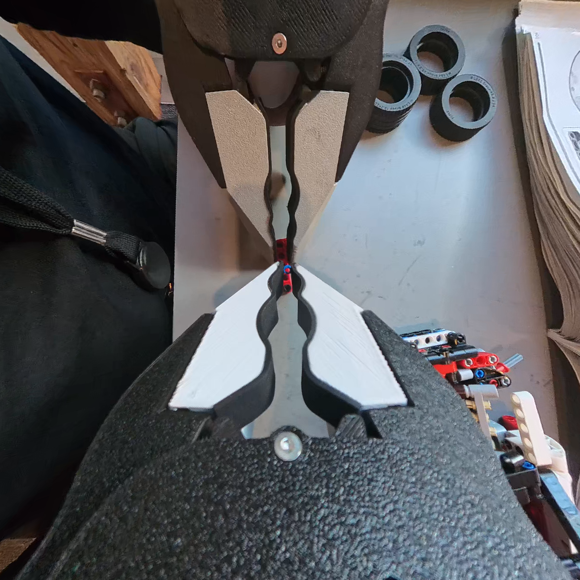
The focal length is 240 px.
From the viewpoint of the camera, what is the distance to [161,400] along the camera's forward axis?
0.211ft

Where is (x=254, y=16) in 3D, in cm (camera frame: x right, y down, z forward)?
(-1.3, -9.9, 8.8)

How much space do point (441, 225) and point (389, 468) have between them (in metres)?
0.190

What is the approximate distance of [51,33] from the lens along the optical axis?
0.561m

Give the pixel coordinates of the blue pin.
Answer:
(287, 269)

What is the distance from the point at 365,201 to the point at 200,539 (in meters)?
0.196

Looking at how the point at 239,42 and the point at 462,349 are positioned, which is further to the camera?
the point at 462,349

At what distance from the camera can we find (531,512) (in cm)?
13.5

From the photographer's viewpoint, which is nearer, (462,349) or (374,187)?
(462,349)

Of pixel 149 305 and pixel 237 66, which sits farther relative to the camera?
pixel 149 305

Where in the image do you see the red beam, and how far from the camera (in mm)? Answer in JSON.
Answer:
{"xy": [281, 248], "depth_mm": 172}

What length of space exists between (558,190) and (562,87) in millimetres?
78

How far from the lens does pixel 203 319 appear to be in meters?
0.092

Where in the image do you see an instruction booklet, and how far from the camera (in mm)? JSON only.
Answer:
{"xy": [558, 157], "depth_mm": 164}

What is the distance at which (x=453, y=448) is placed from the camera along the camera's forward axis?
5.5 cm

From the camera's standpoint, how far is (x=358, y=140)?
0.121m

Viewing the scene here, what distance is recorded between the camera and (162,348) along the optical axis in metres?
0.185

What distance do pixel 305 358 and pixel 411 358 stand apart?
0.034 m

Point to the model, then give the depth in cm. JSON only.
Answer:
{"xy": [464, 367], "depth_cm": 15.7}

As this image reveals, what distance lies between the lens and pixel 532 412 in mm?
139

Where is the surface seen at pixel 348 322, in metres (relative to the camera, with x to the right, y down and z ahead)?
(0.022, 0.012, 0.091)
